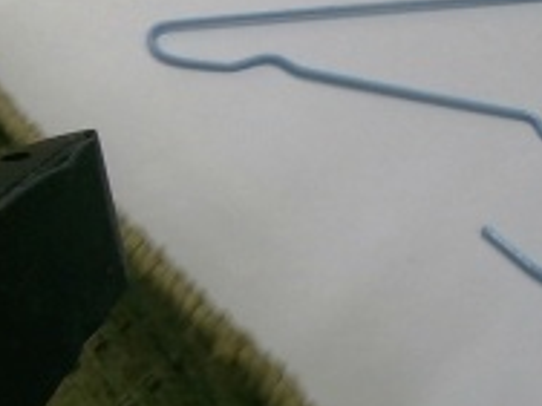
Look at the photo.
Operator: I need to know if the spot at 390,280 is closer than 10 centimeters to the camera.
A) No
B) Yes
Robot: A) No
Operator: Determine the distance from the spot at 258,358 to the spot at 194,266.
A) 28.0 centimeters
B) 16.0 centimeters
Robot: B) 16.0 centimeters
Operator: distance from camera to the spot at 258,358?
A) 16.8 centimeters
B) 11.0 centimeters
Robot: B) 11.0 centimeters
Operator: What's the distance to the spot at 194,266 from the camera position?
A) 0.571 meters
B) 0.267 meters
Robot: B) 0.267 meters
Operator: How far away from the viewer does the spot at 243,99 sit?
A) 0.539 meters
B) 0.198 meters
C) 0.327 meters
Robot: C) 0.327 meters
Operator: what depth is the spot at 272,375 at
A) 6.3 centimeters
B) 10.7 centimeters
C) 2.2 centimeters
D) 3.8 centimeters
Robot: B) 10.7 centimeters
